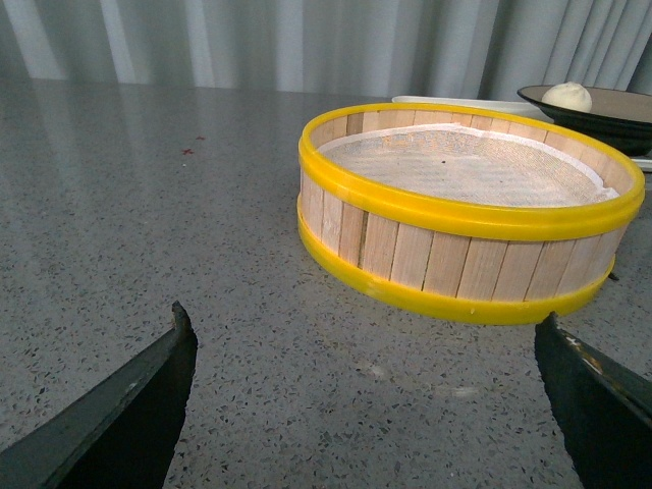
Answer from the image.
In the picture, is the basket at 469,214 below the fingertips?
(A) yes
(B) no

(B)

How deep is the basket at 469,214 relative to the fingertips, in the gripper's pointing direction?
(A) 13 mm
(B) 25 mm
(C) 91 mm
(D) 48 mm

(C)

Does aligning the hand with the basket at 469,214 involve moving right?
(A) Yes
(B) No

(A)

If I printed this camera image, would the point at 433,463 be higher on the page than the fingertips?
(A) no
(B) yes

(A)

